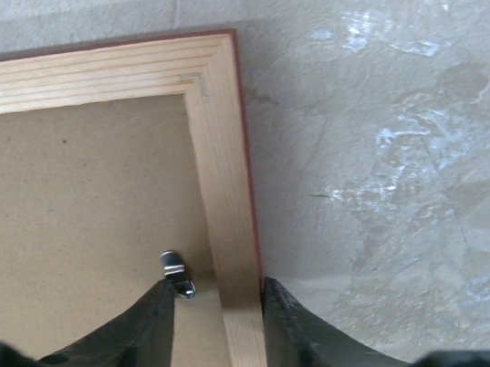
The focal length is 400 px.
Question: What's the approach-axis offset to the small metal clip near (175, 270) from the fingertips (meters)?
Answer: 0.007 m

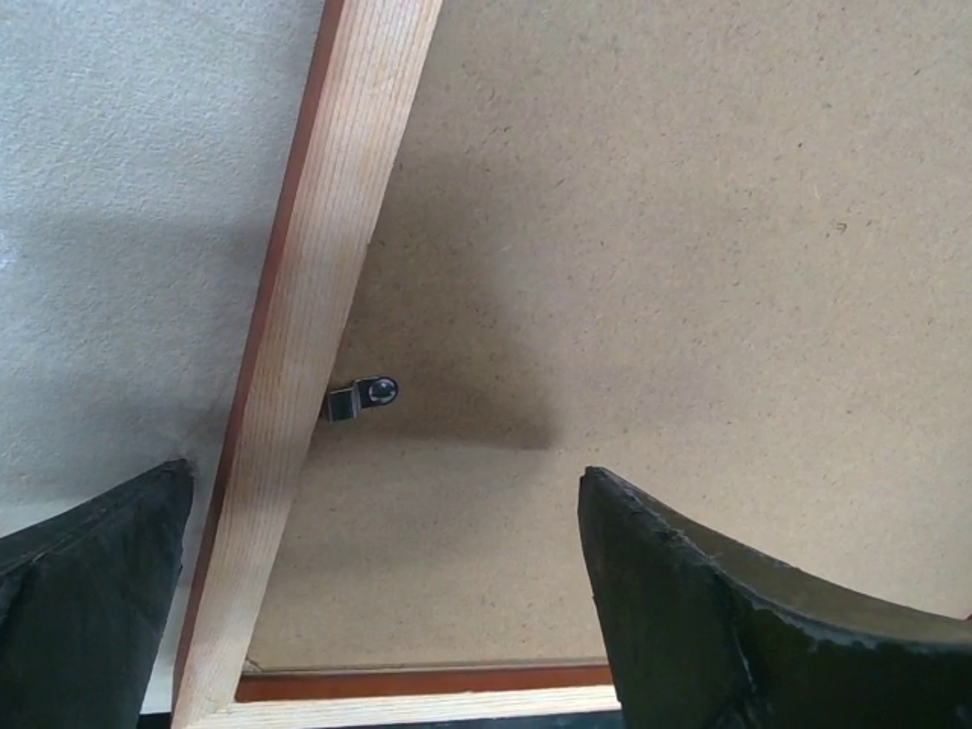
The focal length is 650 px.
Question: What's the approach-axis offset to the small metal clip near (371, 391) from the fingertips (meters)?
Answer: 0.014 m

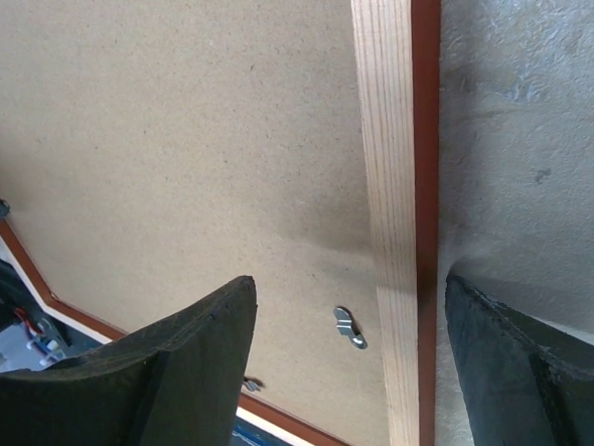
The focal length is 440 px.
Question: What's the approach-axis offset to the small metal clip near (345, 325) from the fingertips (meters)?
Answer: 0.008 m

